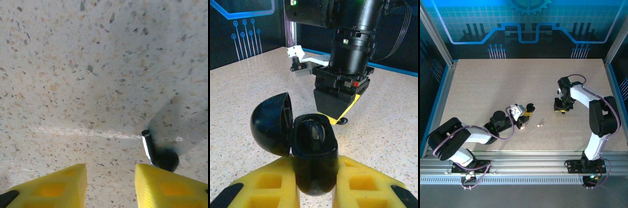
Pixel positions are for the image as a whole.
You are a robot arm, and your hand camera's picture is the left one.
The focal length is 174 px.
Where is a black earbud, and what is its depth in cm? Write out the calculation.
Position in the image: (165, 160)
Opposite edges: (142, 141), (176, 168)
Size in pixels = √((176 - 142)² + (168 - 141)²) = 43 px
True size ≈ 2.6 cm
Depth = focal length × true size / size in pixels = 174 × 2.6 / 43 = 10.5 cm
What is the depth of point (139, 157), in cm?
11.7
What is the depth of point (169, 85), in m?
0.095
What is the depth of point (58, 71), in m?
0.102
